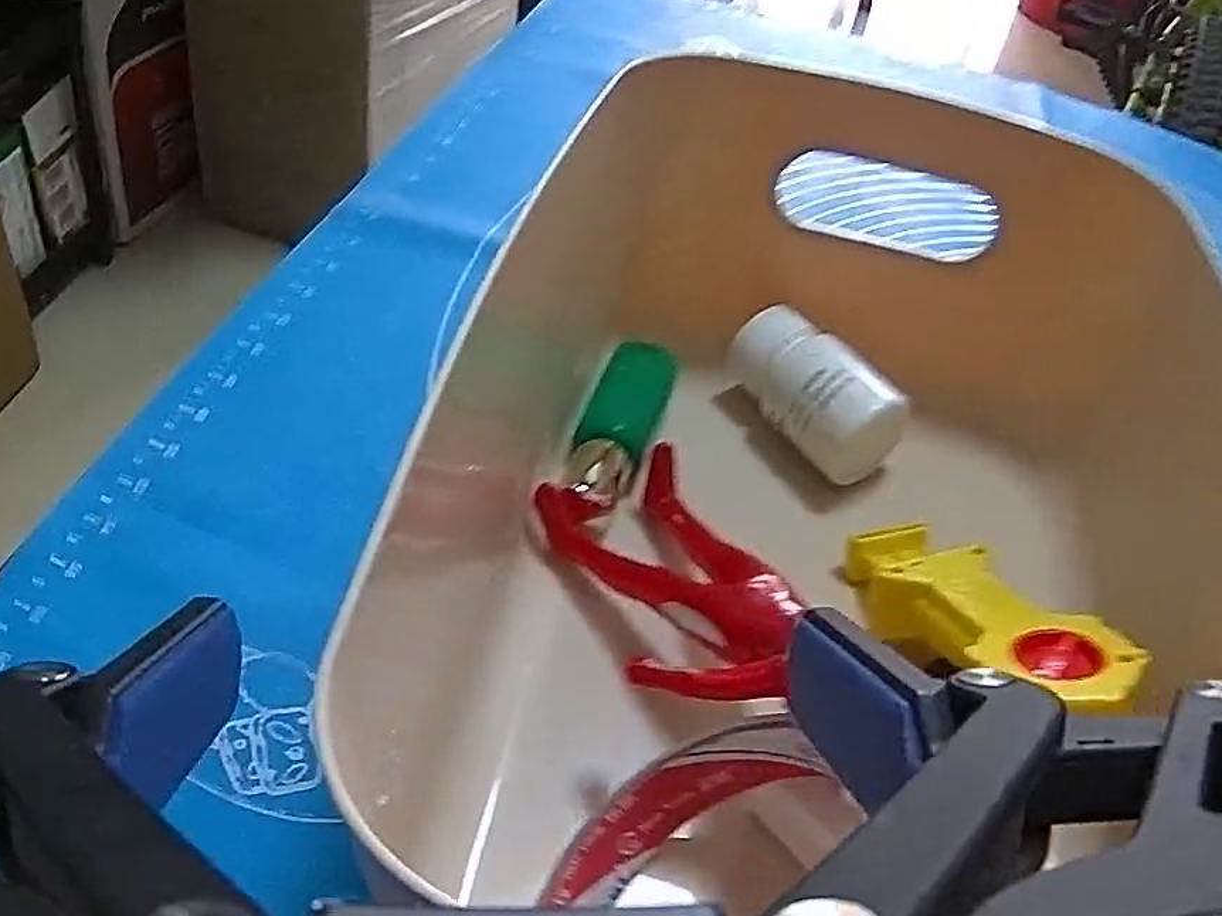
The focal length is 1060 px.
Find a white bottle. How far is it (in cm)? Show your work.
Location: (818, 396)
Endpoints: (747, 323), (887, 460)
Size in the image = √((887 - 747)² + (460 - 323)²) = 196 px
Actual size ≈ 6.8 cm
Depth = focal length · actual size / size in the image = 1060 · 6.8 / 196 = 36.8 cm
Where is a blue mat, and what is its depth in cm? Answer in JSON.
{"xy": [234, 376], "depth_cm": 37.8}
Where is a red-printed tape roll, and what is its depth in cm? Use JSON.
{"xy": [661, 825], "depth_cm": 23.1}
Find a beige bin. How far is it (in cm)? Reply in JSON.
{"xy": [477, 322], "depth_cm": 22.6}
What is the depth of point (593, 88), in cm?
56.9
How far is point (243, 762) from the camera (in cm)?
26.1
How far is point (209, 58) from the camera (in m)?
1.091
